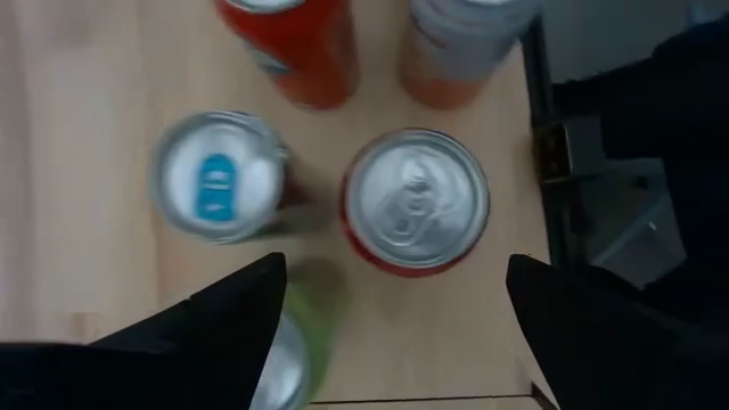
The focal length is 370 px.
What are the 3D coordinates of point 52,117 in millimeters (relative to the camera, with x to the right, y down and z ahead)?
(-285, -82, 331)

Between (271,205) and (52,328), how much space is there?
320 millimetres

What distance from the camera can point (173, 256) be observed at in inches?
12.57

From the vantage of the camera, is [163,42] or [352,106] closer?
[352,106]

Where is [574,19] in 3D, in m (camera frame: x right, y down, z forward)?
(0.179, -0.162, 0.315)

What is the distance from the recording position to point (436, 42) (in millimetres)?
181

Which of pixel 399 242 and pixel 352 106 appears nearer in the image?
pixel 399 242

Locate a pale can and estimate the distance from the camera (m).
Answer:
(467, 40), 0.172 m

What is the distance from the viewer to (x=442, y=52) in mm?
188

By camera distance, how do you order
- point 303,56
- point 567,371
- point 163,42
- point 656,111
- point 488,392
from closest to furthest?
point 567,371
point 303,56
point 488,392
point 656,111
point 163,42

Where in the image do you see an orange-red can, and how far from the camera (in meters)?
[291,46], 0.173 meters

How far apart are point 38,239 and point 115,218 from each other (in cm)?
7.4

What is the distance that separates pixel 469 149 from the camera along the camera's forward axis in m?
0.270

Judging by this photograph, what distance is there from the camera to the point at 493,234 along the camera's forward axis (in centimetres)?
26.8

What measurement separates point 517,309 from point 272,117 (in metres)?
0.228

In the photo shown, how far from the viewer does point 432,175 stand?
150 millimetres

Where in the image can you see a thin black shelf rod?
(535, 114)

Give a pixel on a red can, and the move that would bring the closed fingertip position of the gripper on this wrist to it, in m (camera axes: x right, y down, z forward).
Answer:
[416,203], offset (0.010, -0.021, 0.040)

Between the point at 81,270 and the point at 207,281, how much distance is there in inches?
4.54

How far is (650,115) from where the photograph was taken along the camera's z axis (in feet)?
0.992

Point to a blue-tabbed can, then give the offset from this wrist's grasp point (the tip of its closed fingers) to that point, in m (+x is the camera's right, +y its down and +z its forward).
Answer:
[216,177], offset (-0.067, -0.031, 0.030)

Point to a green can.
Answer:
(299, 347)

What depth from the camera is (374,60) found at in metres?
0.275
